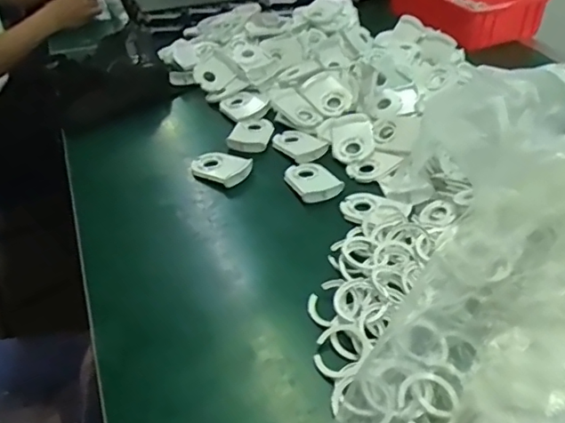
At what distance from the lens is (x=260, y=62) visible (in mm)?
923

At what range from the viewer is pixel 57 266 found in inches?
60.15

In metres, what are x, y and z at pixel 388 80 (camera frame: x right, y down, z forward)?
(0.168, -0.208, 0.835)

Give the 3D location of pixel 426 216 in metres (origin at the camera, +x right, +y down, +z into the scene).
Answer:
(0.177, 0.006, 0.648)

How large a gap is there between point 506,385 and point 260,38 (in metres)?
0.76

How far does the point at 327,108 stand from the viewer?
2.721ft

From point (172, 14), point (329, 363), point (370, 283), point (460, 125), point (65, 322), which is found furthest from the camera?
point (65, 322)

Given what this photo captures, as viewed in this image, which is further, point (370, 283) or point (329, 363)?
point (370, 283)

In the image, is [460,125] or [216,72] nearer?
[460,125]

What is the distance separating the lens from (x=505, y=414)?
39.3 cm

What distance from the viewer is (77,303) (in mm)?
1580

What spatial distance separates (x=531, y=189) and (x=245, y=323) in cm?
30.4

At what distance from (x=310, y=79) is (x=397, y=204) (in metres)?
0.33

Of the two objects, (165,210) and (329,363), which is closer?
(329,363)

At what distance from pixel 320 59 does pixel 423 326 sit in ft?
1.83

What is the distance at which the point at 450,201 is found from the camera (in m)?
0.64

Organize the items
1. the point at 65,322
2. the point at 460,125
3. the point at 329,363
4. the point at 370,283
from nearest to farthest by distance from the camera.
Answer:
the point at 329,363 → the point at 370,283 → the point at 460,125 → the point at 65,322

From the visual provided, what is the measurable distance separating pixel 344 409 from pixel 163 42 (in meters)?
0.85

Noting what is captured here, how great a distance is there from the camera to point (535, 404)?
37.9 centimetres

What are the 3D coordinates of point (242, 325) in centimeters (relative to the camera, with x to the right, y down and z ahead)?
(-3.9, 11.2, 51.5)

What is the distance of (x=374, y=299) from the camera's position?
0.52m

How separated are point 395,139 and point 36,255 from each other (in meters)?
1.18

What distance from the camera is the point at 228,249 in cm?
61.1
